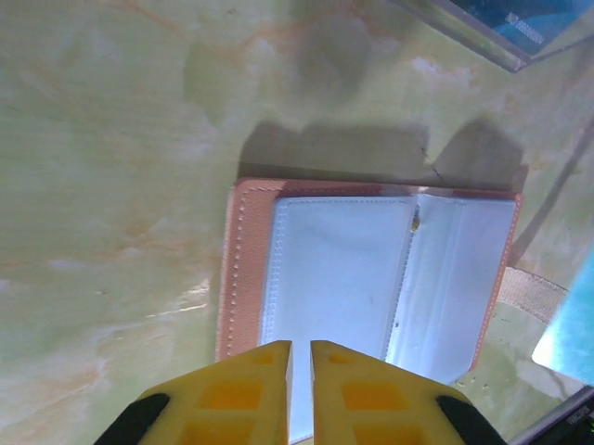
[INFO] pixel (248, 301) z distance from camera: 11.3 cm
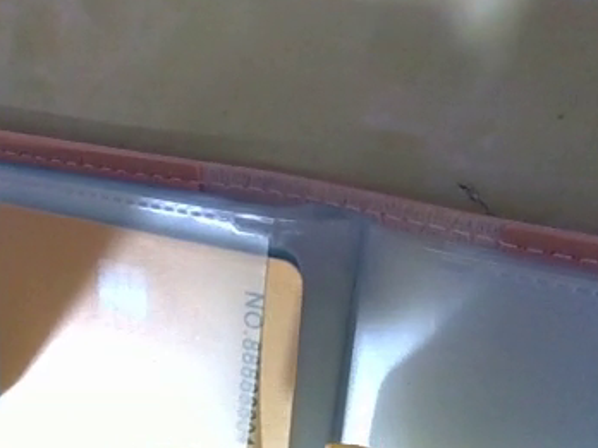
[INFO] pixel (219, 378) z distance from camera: 9.7 cm
